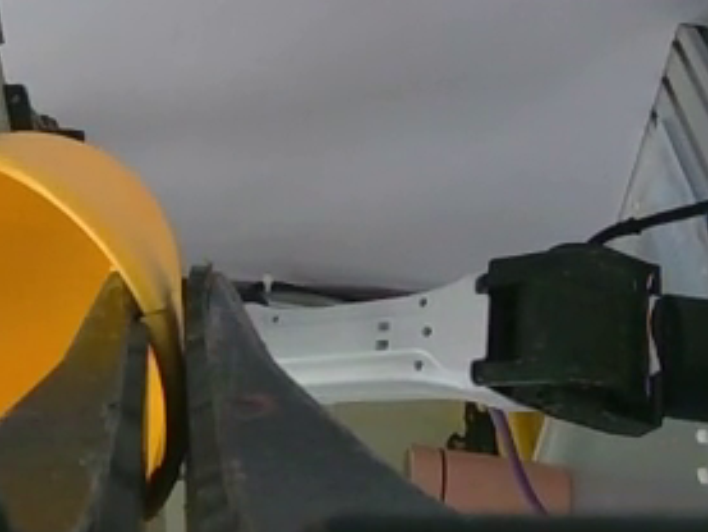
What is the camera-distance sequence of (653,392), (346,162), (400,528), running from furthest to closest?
(346,162) > (653,392) > (400,528)

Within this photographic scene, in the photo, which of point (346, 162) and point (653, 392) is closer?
point (653, 392)

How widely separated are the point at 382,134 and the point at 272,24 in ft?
0.42

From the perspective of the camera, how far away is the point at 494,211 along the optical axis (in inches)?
36.43

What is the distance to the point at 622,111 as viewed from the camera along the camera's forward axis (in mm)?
861

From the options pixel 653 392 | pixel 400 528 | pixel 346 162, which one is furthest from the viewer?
pixel 346 162

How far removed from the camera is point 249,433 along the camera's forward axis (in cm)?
8.8

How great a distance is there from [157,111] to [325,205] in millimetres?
161

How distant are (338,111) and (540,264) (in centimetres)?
33.6

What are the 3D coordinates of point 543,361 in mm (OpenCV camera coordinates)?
(88, 44, 557)

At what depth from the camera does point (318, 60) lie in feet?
2.75

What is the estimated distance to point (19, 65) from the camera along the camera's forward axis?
2.763 ft

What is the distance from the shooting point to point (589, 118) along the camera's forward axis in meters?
0.87

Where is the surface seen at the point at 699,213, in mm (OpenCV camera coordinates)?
(195, -32, 672)

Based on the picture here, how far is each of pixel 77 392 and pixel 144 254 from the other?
0.118 ft

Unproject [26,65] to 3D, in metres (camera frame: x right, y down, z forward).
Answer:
(-0.261, -0.159, 0.842)

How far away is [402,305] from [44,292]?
47.2 cm

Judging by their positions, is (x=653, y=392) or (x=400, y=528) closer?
(x=400, y=528)

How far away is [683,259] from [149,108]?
409mm

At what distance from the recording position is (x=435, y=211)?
3.039 ft

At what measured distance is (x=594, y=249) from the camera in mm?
567

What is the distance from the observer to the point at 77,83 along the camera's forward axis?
0.85 meters
